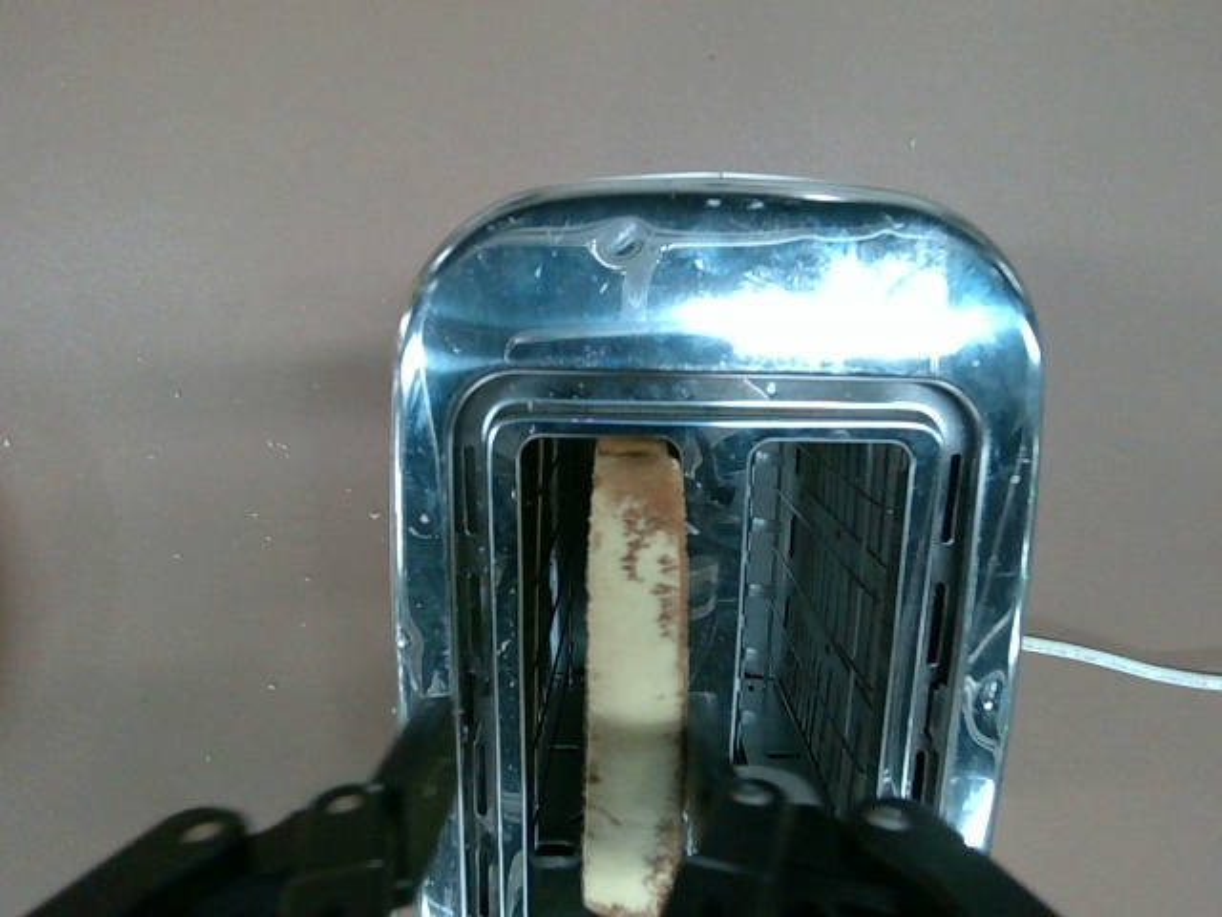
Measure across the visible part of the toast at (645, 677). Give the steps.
Physical span ≈ 1.9 cm
Opposite edges: (587, 676), (686, 678)
Span in pixels = √((686 − 587)² + (678 − 676)²) = 99 px
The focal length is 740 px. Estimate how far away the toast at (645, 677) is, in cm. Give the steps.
Distance from the camera = focal length × physical span ÷ span in pixels = 740 × 1.9 ÷ 99 = 14.2 cm
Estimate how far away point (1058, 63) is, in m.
0.310
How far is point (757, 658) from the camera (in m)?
0.301
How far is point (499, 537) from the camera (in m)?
0.172
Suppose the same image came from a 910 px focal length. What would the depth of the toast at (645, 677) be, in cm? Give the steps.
Distance from the camera = focal length × physical span ÷ span in pixels = 910 × 1.9 ÷ 99 = 17.5 cm
